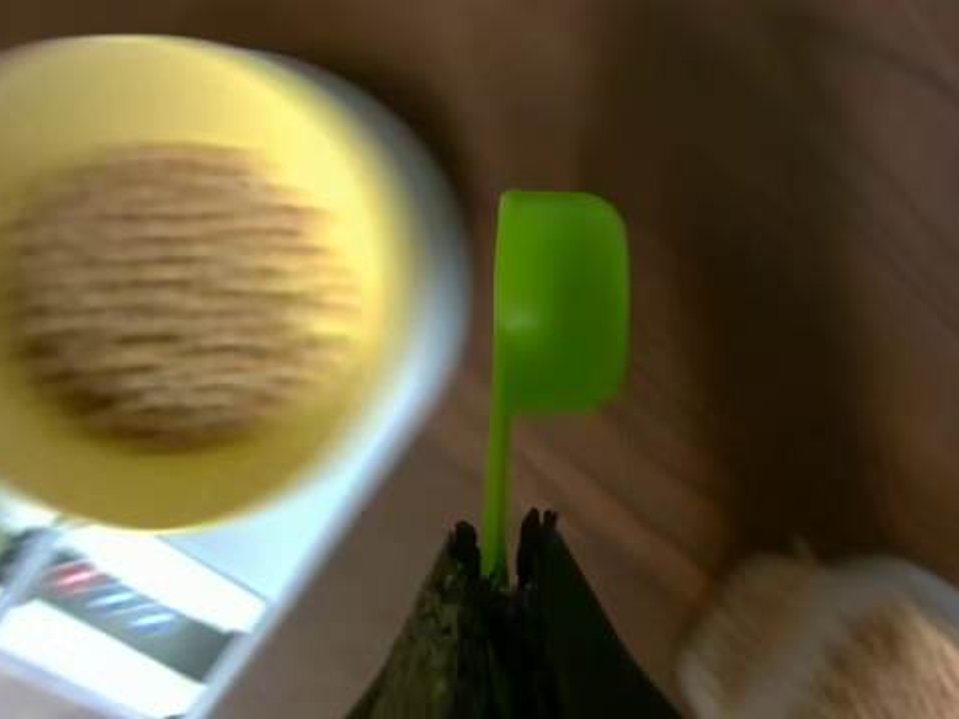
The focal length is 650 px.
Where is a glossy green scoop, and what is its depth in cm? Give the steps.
Location: (562, 300)
Opposite edges: (493, 386), (615, 392)
Apparent size = sqrt((615 - 493)**2 + (392 - 386)**2) = 122 px
Physical size ~ 2.2 cm
Distance = focal length * physical size / apparent size = 650 * 2.2 / 122 = 11.7 cm
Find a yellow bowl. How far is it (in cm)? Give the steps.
Location: (64, 98)
Opposite edges: (32, 46), (261, 503)
Apparent size = sqrt((261 - 32)**2 + (503 - 46)**2) = 511 px
Physical size ~ 11.8 cm
Distance = focal length * physical size / apparent size = 650 * 11.8 / 511 = 15.0 cm
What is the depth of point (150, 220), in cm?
18.6
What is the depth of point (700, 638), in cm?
28.3
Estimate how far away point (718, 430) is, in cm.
29.6
